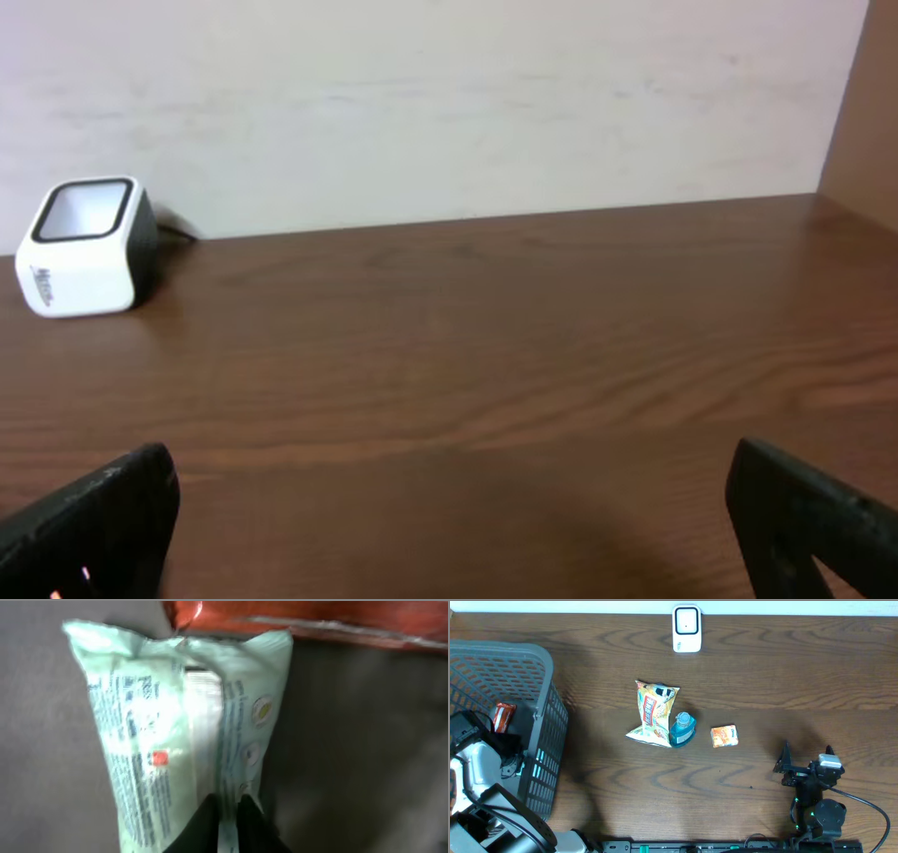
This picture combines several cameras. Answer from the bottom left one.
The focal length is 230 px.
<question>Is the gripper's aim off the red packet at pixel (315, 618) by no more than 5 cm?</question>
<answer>no</answer>
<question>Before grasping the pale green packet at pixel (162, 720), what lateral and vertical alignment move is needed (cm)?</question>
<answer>It needs 2 cm left and 4 cm up.</answer>
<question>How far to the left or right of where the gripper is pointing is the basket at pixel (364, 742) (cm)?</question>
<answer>Around 9 cm right.</answer>
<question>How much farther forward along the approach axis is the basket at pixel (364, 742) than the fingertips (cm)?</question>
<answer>Approximately 5 cm.</answer>
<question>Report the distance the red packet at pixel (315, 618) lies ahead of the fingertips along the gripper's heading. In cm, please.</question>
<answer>Approximately 3 cm.</answer>
